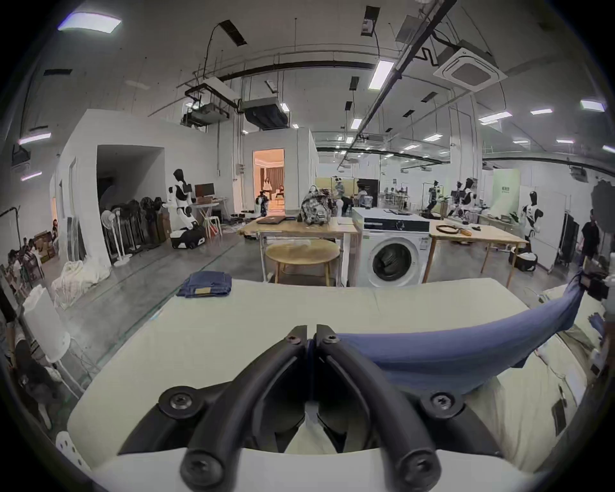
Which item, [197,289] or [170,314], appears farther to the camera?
[197,289]

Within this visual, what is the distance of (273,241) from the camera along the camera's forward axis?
2.02m

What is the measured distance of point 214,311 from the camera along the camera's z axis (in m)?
0.68

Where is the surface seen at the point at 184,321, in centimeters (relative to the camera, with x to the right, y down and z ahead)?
(-49.7, 30.3, 59.2)

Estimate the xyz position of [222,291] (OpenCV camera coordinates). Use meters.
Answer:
(-0.408, 0.216, 0.793)

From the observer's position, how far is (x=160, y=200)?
3020 millimetres

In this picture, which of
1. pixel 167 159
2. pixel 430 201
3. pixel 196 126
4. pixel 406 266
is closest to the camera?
pixel 406 266

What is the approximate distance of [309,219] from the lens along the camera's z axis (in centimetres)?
155.5

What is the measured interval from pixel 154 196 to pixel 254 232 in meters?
4.33

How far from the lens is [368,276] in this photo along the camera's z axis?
57.44 inches

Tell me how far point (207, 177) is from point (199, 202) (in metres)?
1.22

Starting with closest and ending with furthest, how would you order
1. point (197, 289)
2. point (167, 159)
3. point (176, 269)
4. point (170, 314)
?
1. point (170, 314)
2. point (197, 289)
3. point (176, 269)
4. point (167, 159)

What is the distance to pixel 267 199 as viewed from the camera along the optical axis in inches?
138.66

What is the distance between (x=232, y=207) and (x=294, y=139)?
3.10m

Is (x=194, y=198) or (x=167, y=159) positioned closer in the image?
(x=167, y=159)

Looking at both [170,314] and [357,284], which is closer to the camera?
[170,314]

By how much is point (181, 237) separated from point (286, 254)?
2473mm

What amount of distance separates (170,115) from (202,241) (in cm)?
399.4

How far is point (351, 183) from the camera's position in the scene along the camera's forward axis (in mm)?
6829

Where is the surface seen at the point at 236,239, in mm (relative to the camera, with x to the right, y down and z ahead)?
(-1533, -150, 3738)

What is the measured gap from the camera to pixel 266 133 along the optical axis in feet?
17.91

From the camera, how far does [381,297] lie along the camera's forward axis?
0.82 meters

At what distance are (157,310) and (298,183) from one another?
5.50 metres
